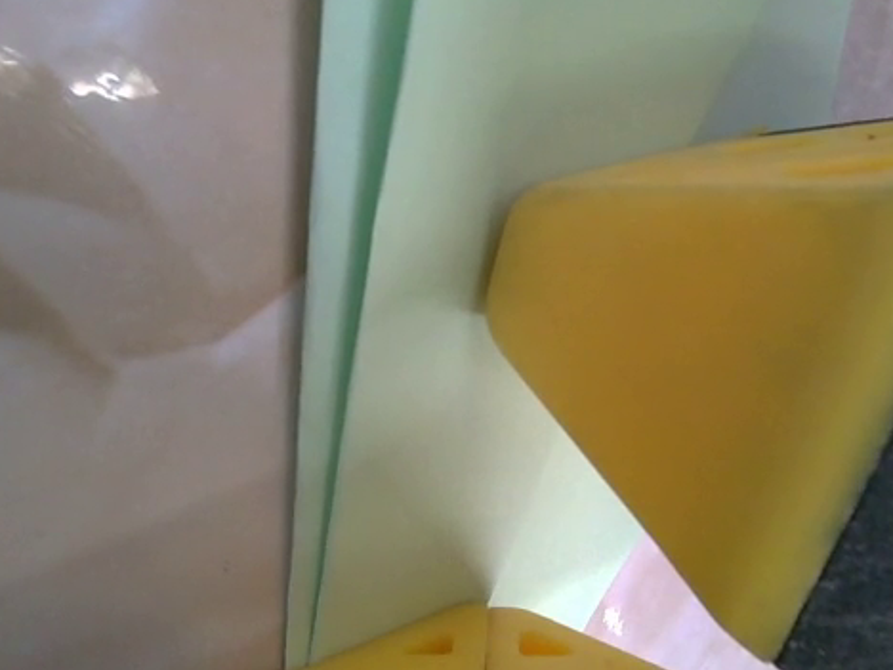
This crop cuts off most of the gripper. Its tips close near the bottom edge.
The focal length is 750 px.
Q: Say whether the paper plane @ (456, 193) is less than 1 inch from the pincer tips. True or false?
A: False
